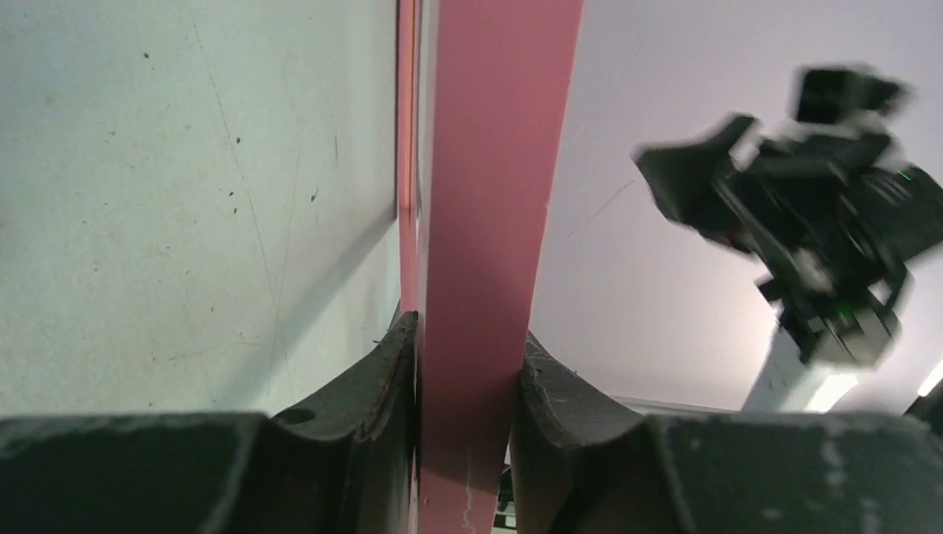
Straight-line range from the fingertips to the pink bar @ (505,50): 3.7 in.
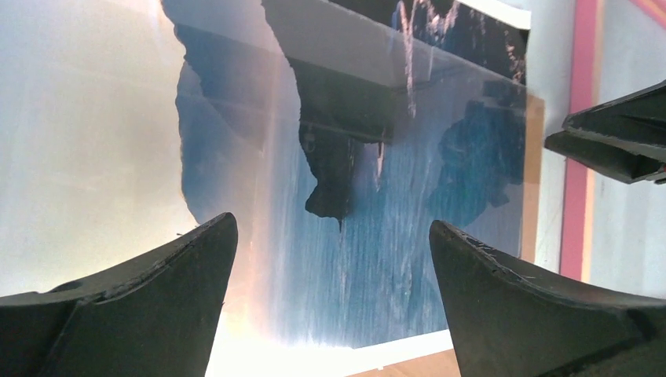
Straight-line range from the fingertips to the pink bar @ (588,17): 16.2 in.
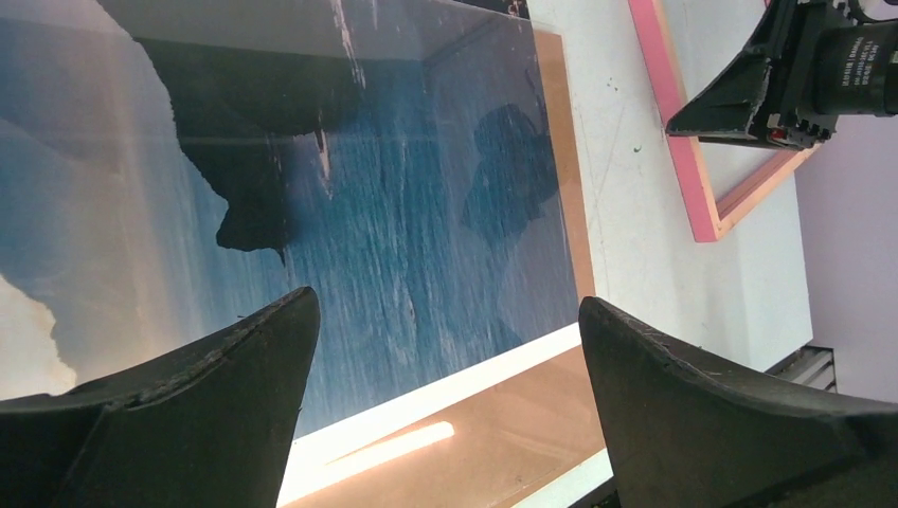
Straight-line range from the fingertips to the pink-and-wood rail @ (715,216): 14.9 in.
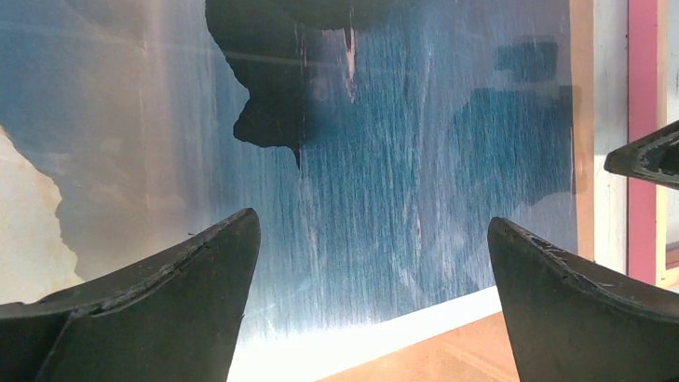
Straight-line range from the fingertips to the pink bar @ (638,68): 10.9 in.
